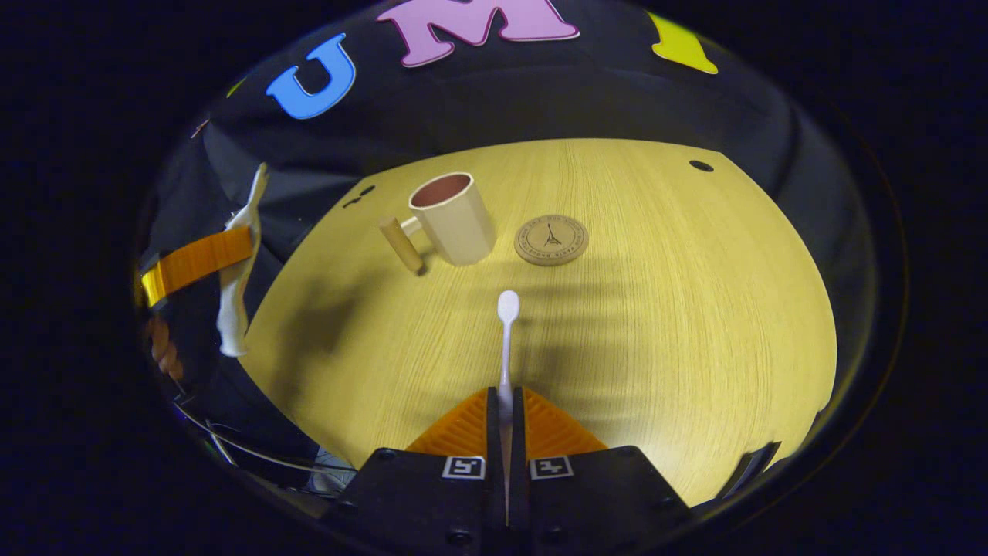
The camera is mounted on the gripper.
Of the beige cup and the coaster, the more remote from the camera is the coaster.
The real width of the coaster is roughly 9.0 centimeters.
